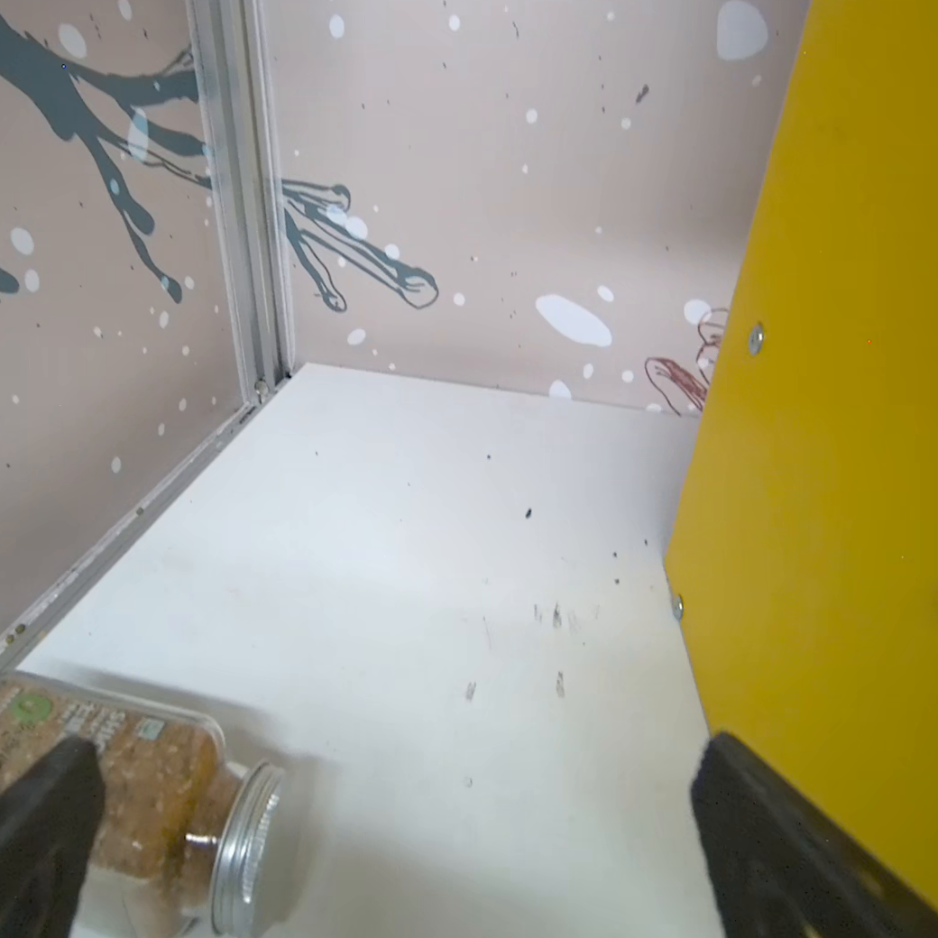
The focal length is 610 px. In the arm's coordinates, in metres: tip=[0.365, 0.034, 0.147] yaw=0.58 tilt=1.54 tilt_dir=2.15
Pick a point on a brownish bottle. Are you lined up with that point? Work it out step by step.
Brownish bottle: pixel (130, 804)
Where the gripper would land if lowered vertically: below the picture
Error right in the picture ≈ -0.076 m
Error up in the picture ≈ 0.050 m
Picture right, in the arm's axes = (cos(yaw), sin(yaw)) = (cos(0.58), sin(0.58)) = (0.836, 0.548)
Picture up, in the arm's axes = (-sin(yaw), cos(yaw)) = (-0.548, 0.836)
Move = error right · picture right + error up · picture up = -0.076 · (0.836, 0.548) + 0.050 · (-0.548, 0.836) = (-0.091, 0.000) m
Goal = tip + move = (0.365, 0.034) + (-0.091, 0.000) = (0.274, 0.034) m
Length of the move = √((-0.091)² + 0.000²) = 0.091 m
Lined up (within 0.02 m)? 0.091 ≥ 0.02, so no
